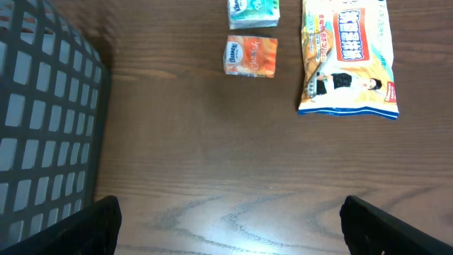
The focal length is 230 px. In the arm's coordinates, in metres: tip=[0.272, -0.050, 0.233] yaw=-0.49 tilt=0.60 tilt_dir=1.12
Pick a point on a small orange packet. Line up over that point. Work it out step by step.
Small orange packet: at (250, 50)
Where the gripper would land: (231, 174)
Offset right in the picture ≈ 0.027 m
Offset up in the picture ≈ 0.177 m
Picture right, in the arm's axes = (cos(yaw), sin(yaw)) = (cos(-0.49), sin(-0.49)) = (0.882, -0.471)
Picture up, in the arm's axes = (-sin(yaw), cos(yaw)) = (0.471, 0.882)
Move = offset right × picture right + offset up × picture up = 0.027 × (0.882, -0.471) + 0.177 × (0.471, 0.882) = (0.107, 0.143) m
New position = tip + move = (0.272, -0.050) + (0.107, 0.143) = (0.379, 0.093) m
Distance to move = √(0.107² + 0.143²) = 0.179 m
Lined up before moving (within 0.02 m)? 0.179 ≥ 0.02, so no
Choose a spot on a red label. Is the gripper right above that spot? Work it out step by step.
Red label: at (352, 50)
Where the gripper would land: (231, 174)
Offset right in the picture ≈ 0.165 m
Offset up in the picture ≈ 0.169 m
Picture right, in the arm's axes = (cos(yaw), sin(yaw)) = (cos(-0.49), sin(-0.49)) = (0.882, -0.471)
Picture up, in the arm's axes = (-sin(yaw), cos(yaw)) = (0.471, 0.882)
Move = offset right × picture right + offset up × picture up = 0.165 × (0.882, -0.471) + 0.169 × (0.471, 0.882) = (0.225, 0.071) m
New position = tip + move = (0.272, -0.050) + (0.225, 0.071) = (0.497, 0.021) m
Distance to move = √(0.225² + 0.071²) = 0.236 m
Lined up (within 0.02 m)? 0.236 ≥ 0.02, so no
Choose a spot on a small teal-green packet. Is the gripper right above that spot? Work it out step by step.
Small teal-green packet: at (252, 13)
Where the gripper would land: (231, 174)
Offset right in the picture ≈ 0.029 m
Offset up in the picture ≈ 0.232 m
Picture right, in the arm's axes = (cos(yaw), sin(yaw)) = (cos(-0.49), sin(-0.49)) = (0.882, -0.471)
Picture up, in the arm's axes = (-sin(yaw), cos(yaw)) = (0.471, 0.882)
Move = offset right × picture right + offset up × picture up = 0.029 × (0.882, -0.471) + 0.232 × (0.471, 0.882) = (0.135, 0.191) m
New position = tip + move = (0.272, -0.050) + (0.135, 0.191) = (0.407, 0.141) m
Distance to move = √(0.135² + 0.191²) = 0.234 m
Lined up (within 0.02 m)? 0.234 ≥ 0.02, so no
